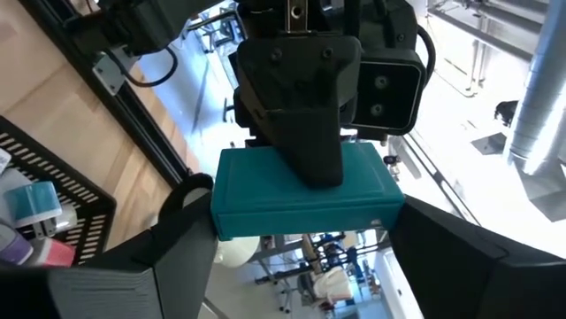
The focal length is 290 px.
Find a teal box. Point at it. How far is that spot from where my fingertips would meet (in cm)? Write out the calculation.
Where the fingertips would meet: at (309, 206), depth ≈ 10.9 cm
Teal box: at (263, 204), depth ≈ 9.3 cm
Ahead = object depth − fingertip depth = 9.3 − 10.9 = -1.6 cm
Right of the fingertips ≈ -1.6 cm
Down from the fingertips ≈ -0.3 cm
Straight-line distance = √(ahead² + right² + down²) = √((-1.6)² + (-1.6)² + (-0.3)²) = 2.3 cm
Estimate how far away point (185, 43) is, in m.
3.360
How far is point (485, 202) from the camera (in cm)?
284.0
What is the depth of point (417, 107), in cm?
18.3
